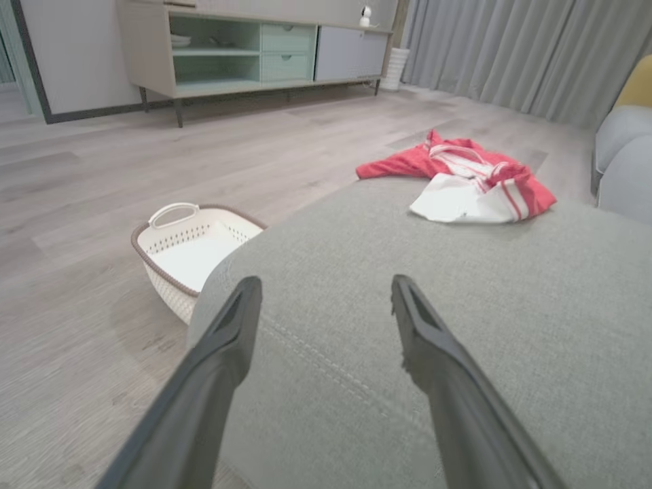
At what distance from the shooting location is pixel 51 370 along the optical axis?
0.56 meters

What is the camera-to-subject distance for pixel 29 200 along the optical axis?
1.00m

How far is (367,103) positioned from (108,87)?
1779 millimetres

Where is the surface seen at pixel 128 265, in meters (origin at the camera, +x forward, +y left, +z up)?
(0.808, 0.486, -0.053)

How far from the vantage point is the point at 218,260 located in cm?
74.6

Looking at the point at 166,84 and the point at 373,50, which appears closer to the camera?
the point at 166,84

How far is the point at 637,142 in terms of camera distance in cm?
124.5

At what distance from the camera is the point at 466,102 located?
337.0 cm

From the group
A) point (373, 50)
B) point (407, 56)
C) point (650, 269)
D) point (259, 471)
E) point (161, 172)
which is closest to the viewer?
point (259, 471)

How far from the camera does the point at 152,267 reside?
569 mm

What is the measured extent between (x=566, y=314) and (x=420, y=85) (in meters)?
4.16

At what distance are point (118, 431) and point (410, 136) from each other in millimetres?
2019

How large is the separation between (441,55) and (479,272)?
406.6 centimetres

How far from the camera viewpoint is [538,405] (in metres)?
0.21

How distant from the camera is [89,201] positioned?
1.03 m

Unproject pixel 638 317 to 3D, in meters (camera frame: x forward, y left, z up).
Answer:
(0.264, -0.261, -0.061)

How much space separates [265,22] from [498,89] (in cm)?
265.9

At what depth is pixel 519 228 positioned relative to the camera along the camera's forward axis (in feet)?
1.21

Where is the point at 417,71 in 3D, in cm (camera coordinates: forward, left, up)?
(382.4, -104.2, 196.8)

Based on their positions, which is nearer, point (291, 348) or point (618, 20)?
point (291, 348)

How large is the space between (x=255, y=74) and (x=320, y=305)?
201.0cm

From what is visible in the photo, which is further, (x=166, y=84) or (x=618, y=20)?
(x=618, y=20)

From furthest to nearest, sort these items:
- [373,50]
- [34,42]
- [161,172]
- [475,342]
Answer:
[373,50], [34,42], [161,172], [475,342]
